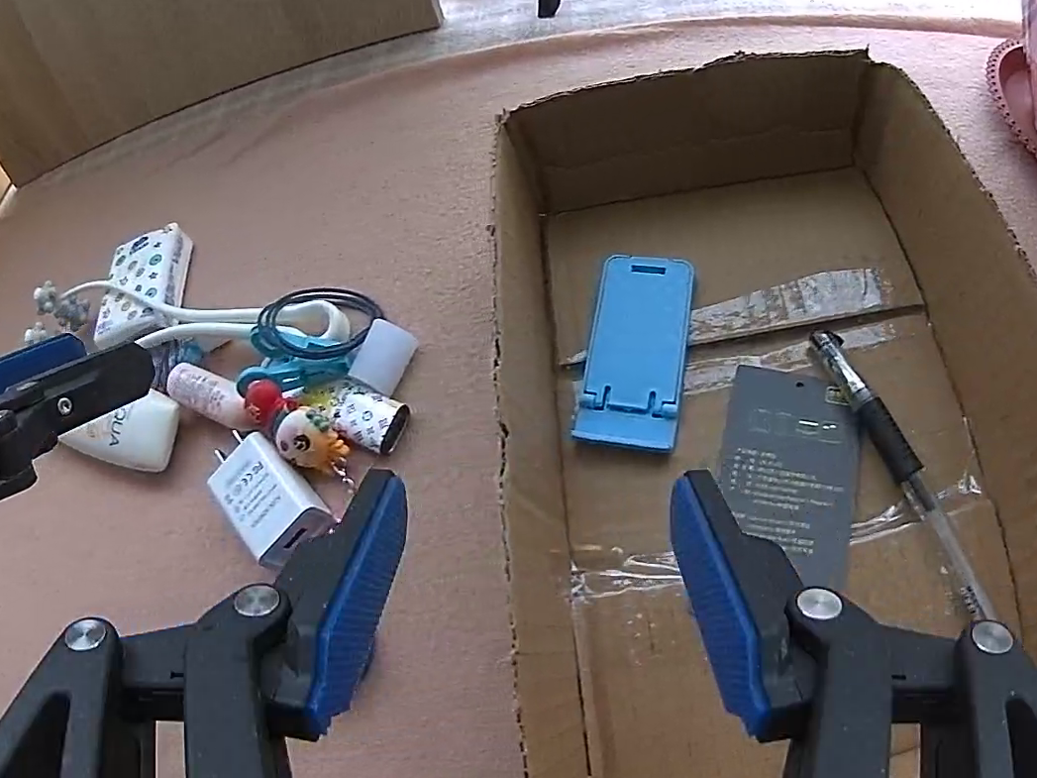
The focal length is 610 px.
**Question:** Should a gripper that must stay clear of the white plug avoid moving left from the dark card located at (791, 472), as seen by the camera?
**Answer:** yes

**Question:** If a robot used the white plug's position as its estimate of where the dark card located at (791, 472) is, which way would that estimate be off in the image, left or right?
**Answer:** left

